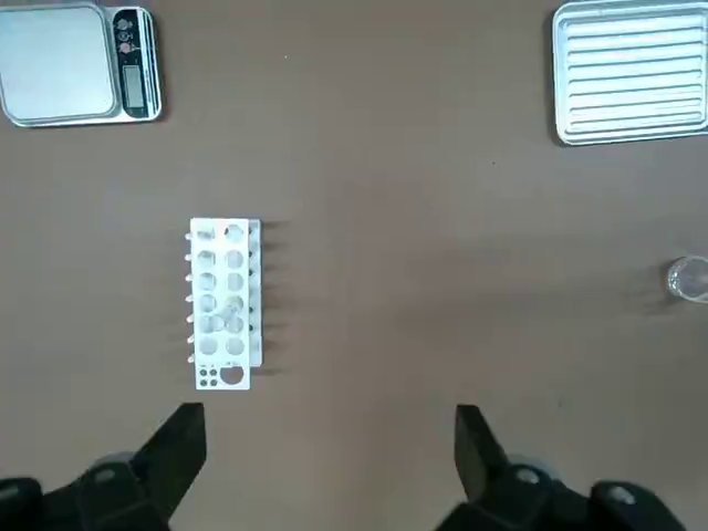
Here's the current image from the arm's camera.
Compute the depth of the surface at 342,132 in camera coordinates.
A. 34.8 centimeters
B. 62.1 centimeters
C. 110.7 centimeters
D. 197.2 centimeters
B.

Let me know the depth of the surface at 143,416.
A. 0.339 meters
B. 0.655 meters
B.

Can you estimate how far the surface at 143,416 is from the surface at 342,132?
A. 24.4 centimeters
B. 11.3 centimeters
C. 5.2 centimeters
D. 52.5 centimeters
D.

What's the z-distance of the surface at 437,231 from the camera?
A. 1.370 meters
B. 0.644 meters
B.

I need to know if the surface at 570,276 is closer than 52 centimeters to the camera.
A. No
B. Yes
A.

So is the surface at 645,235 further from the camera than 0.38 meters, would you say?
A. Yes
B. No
A.

